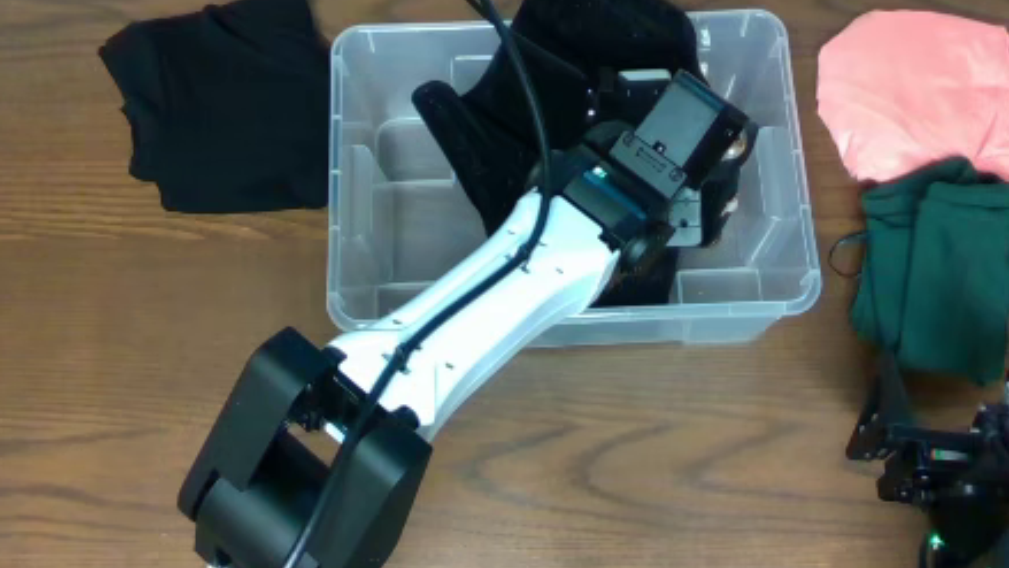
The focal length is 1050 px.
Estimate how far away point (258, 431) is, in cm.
47.5
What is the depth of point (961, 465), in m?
0.69
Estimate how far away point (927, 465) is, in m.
0.68
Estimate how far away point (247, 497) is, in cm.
49.3
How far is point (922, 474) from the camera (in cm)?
69.7
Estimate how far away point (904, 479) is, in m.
0.70
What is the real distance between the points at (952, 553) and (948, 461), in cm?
6.0
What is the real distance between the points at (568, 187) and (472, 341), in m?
0.13
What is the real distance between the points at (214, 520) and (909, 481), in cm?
45.8
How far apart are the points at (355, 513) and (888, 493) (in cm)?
42.3
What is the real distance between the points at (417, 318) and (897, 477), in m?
0.38
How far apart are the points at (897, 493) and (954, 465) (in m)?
0.05
